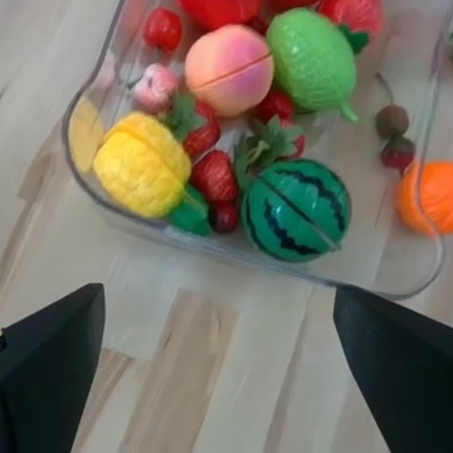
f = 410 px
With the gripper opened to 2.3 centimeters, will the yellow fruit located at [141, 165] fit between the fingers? nope
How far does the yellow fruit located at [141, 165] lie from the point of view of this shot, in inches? About 8.4 inches from the camera.
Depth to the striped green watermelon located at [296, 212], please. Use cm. It's 22.1 centimeters away.
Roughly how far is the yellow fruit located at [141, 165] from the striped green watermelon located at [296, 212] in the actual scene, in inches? It's about 3.4 inches.
